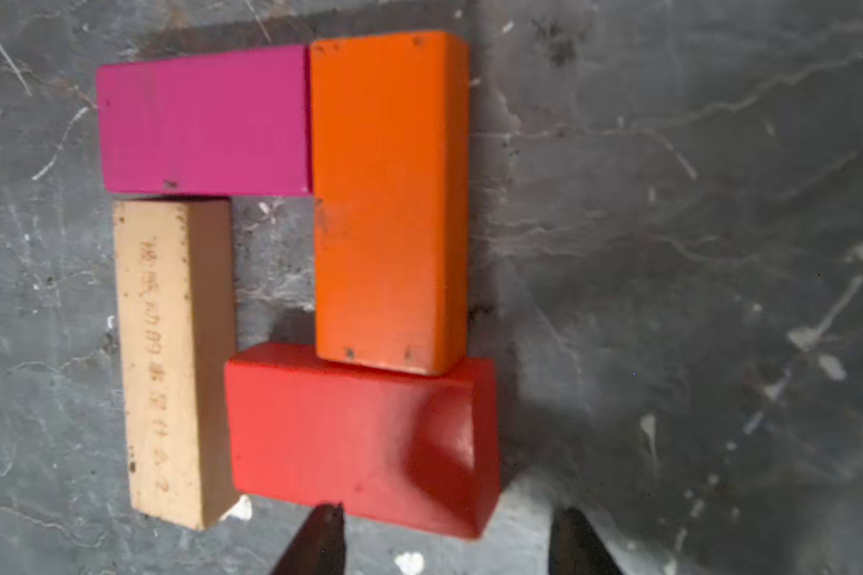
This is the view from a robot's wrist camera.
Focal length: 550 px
**What does the orange brick at x=387, y=83 measure across? A rough figure will do.**
0.03 m.

**what is distance of the orange brick at x=387, y=83 to the camera
A rough figure will do.**
0.10 m.

